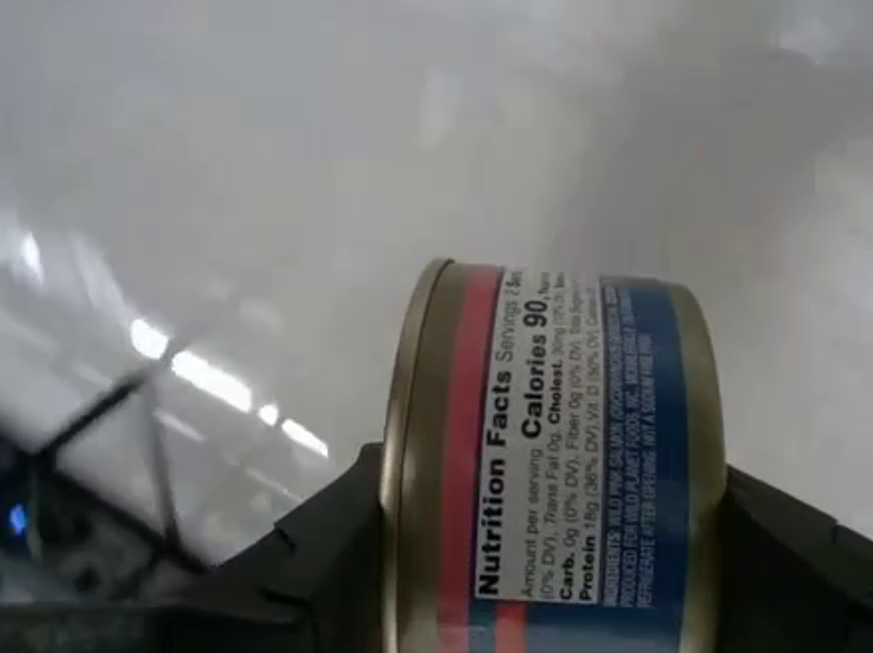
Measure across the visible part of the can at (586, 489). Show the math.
Actual size ≈ 4.3 cm
Edge pixels: (382, 489), (724, 489)
Size in the image = 724 - 382 = 342 px
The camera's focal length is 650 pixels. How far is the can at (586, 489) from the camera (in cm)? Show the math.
Distance from the camera = focal length · actual size / size in the image = 650 · 4.3 / 342 = 8.2 cm
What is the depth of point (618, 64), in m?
0.142
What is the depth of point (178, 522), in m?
0.466
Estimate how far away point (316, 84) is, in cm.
17.9
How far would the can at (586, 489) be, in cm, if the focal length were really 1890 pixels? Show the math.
Distance from the camera = focal length · actual size / size in the image = 1890 · 4.3 / 342 = 23.8 cm
